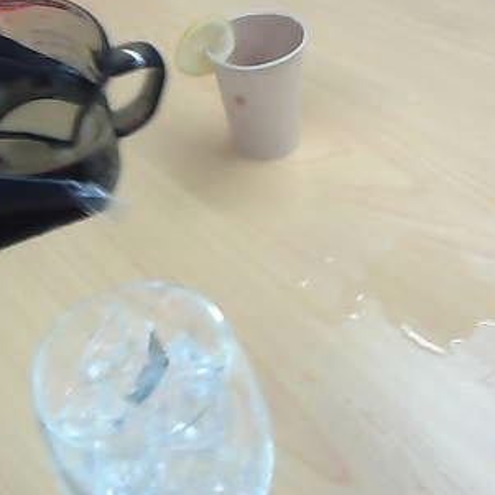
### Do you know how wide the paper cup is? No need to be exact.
Looks like 6 cm.

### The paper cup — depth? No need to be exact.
Estimated at 53 cm.

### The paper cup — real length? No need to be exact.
11 cm.

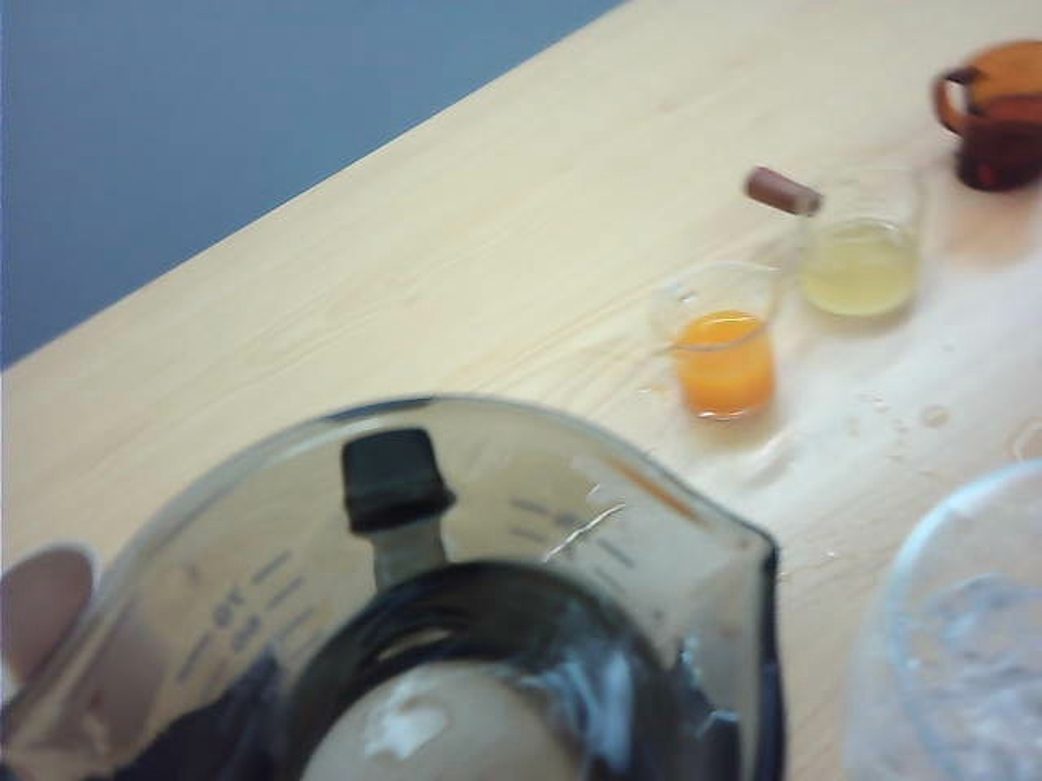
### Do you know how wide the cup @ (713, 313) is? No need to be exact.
Looks like 5 cm.

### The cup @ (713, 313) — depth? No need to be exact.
Estimated at 38 cm.

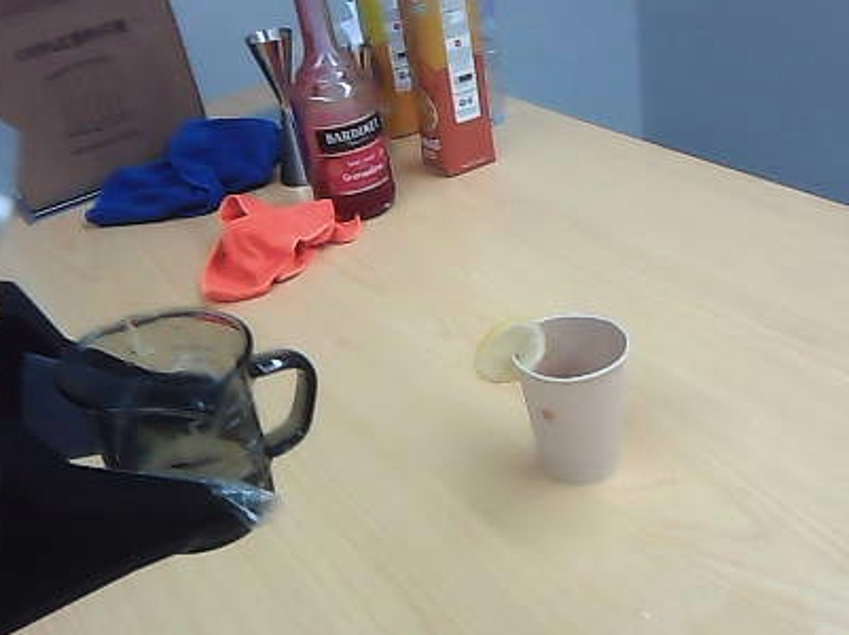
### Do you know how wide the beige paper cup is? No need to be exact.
Looks like 6 cm.

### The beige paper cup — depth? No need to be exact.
Estimated at 57 cm.

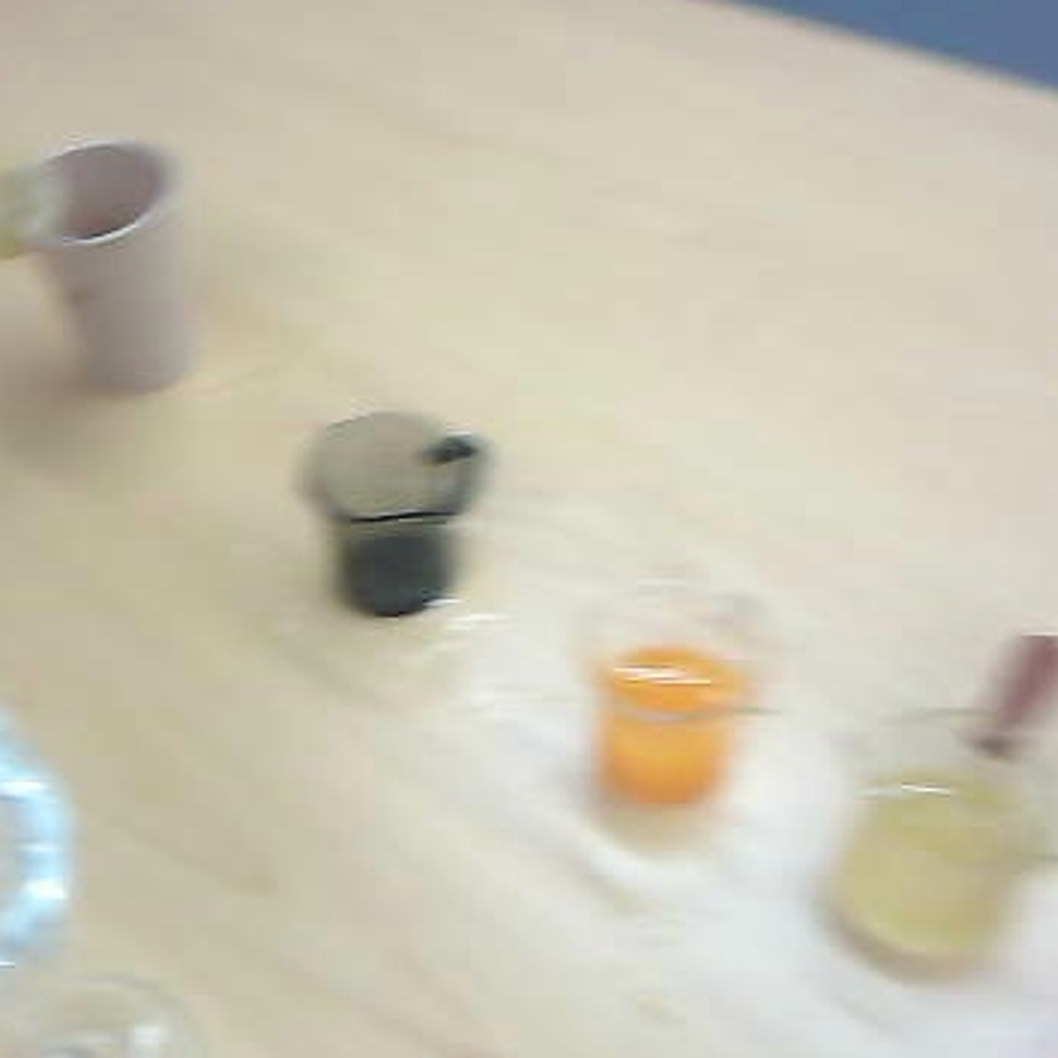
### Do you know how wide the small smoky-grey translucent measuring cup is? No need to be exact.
Looks like 6 cm.

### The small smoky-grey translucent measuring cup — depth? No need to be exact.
Estimated at 53 cm.

